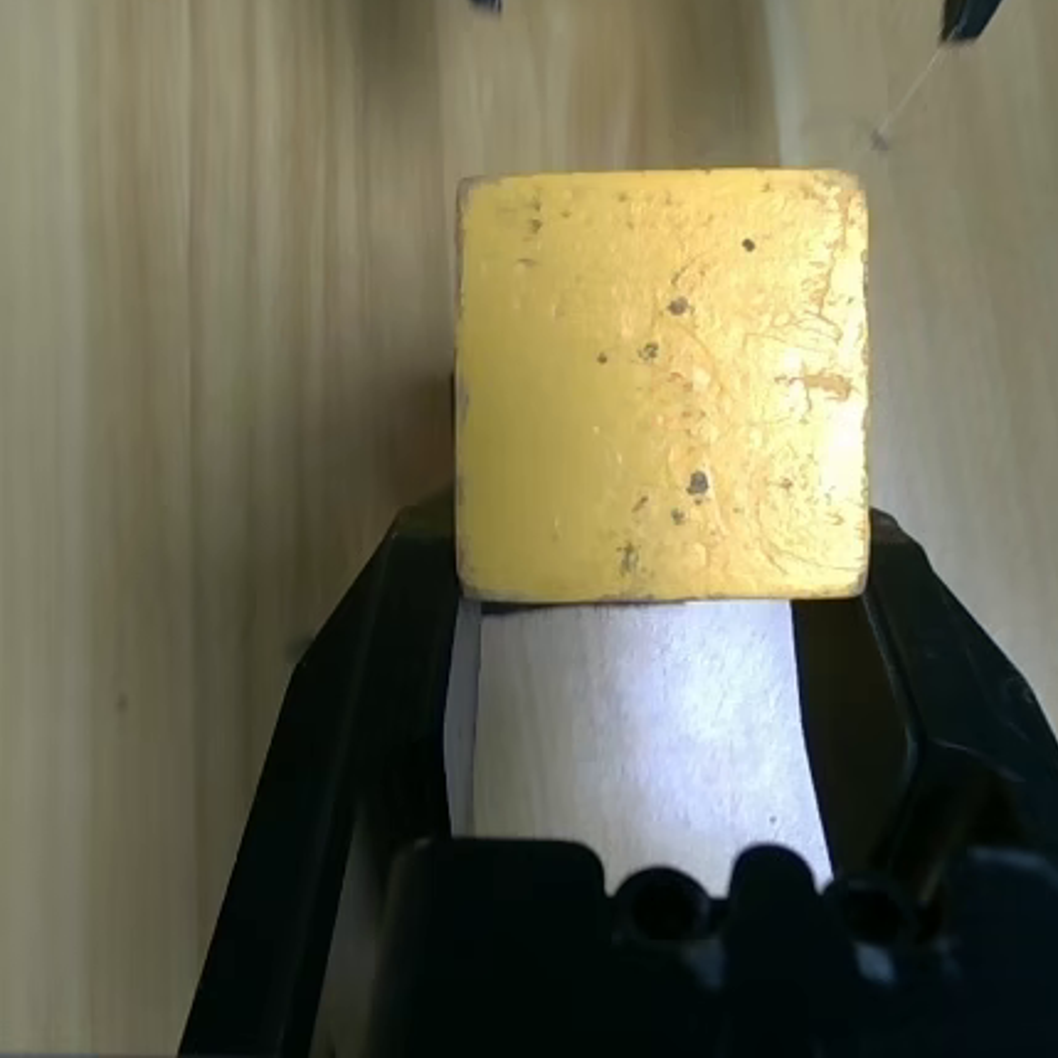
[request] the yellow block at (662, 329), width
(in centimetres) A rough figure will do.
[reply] Something like 4 cm.
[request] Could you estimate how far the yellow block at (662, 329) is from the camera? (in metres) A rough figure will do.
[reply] Roughly 0.09 m.
